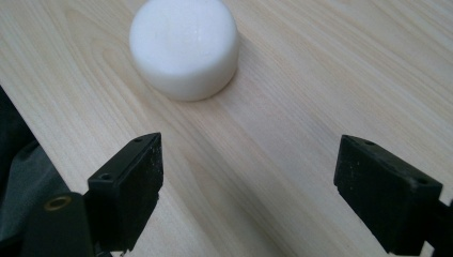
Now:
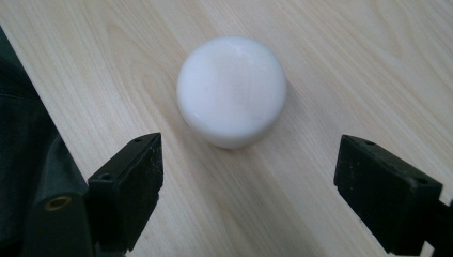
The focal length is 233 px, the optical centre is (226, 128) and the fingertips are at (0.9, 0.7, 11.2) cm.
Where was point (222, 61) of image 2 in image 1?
[169, 8]
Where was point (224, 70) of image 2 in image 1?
[172, 16]
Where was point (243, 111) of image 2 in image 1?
[192, 51]
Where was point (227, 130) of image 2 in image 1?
[178, 68]
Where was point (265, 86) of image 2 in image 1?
[212, 25]
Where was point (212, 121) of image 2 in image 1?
[162, 63]
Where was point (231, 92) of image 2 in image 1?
[180, 34]
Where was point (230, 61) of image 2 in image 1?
[176, 8]
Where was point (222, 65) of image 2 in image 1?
[169, 13]
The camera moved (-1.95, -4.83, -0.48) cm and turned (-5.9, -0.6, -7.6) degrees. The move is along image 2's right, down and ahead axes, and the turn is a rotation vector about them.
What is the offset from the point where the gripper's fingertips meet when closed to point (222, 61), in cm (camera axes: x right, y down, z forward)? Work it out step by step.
Match in image 1: (169, 8)
Lens distortion: small
Corrected for the turn = (169, 8) rotated by (5.9, 0.6, 7.6) degrees = (187, -31)
Parallax in y = -31 − 61 = -92 px
Pixels from centre = -31 − 128 = -159 px
Depth = (focal length × move down − pixels from centre × move ahead) / parallax = (233 × (-4.83) − (-159) × (-0.48)) / (-92) = (-1125.39 − 76.32) / (-92) = -1201.71 / (-92) = 13.1 cm
Right of the camera = (x − centre x) × depth / focal length = (222 − 226) × 13.1 / 233 = -0.2 cm
Down from the camera = (y − centre y) × depth / focal length = (61 − 128) × 13.1 / 233 = -3.8 cm
Offset = (right, down, depth) − fingertips = (-0.2, -3.8, 13.1) − (0.9, 0.7, 11.2) = (-1.1, -4.5, 1.9) cm
Between the fingers? no
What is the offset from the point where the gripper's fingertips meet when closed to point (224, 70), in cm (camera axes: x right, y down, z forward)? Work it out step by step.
Match in image 1: (172, 16)
Lens distortion: small
Corrected for the turn = (172, 16) rotated by (5.9, 0.6, 7.6) degrees = (189, -21)
Parallax in y = -21 − 70 = -91 px
Pixels from centre = -21 − 128 = -149 px
Depth = (focal length × move down − pixels from centre × move ahead) / parallax = (233 × (-4.83) − (-149) × (-0.48)) / (-91) = (-1125.39 − 71.52) / (-91) = -1196.91 / (-91) = 13.2 cm
Right of the camera = (x − centre x) × depth / focal length = (224 − 226) × 13.2 / 233 = -0.1 cm
Down from the camera = (y − centre y) × depth / focal length = (70 − 128) × 13.2 / 233 = -3.3 cm
Offset = (right, down, depth) − fingertips = (-0.1, -3.3, 13.2) − (0.9, 0.7, 11.2) = (-1.0, -4.0, 2.0) cm
Between the fingers? no
